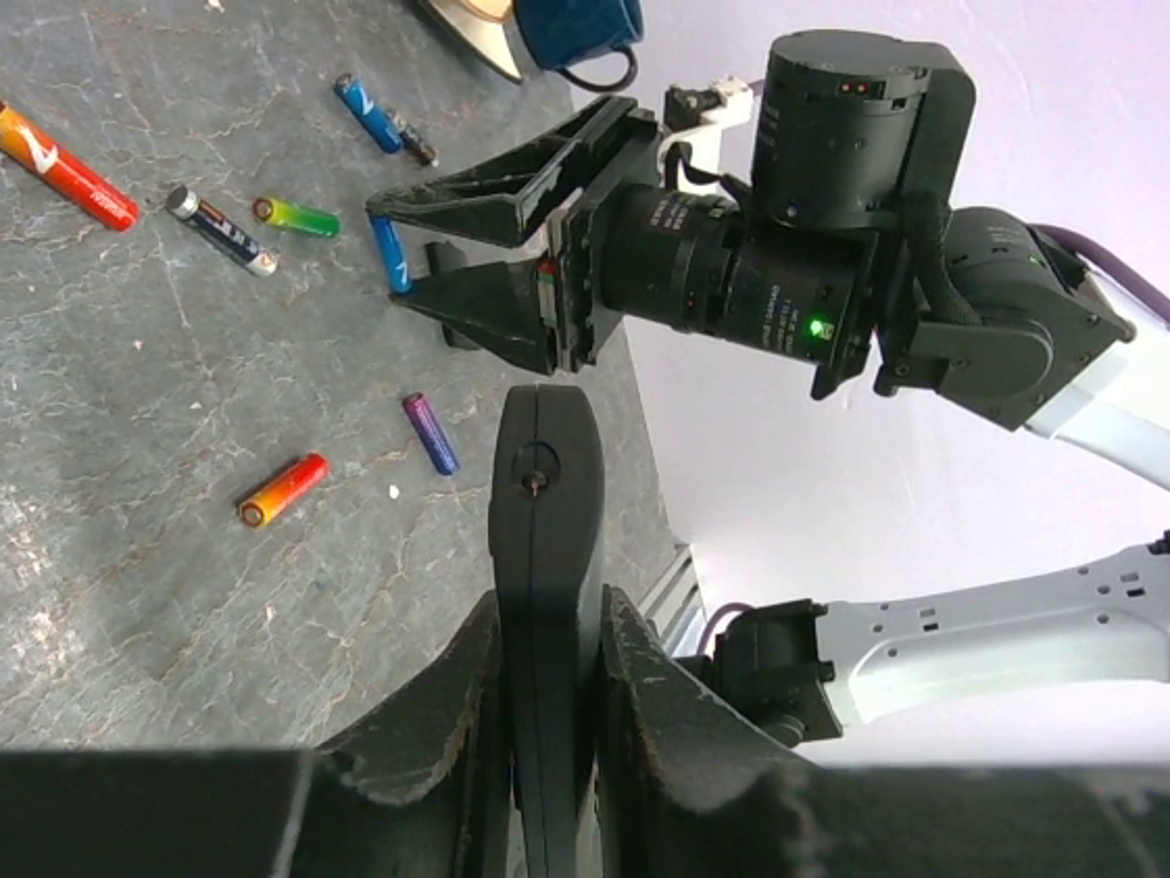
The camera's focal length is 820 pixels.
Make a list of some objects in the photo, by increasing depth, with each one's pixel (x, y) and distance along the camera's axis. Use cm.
- black and silver battery: [182, 203], 26.6 cm
- orange and red battery: [270, 501], 27.7 cm
- green battery: [272, 211], 30.7 cm
- purple battery: [418, 407], 38.6 cm

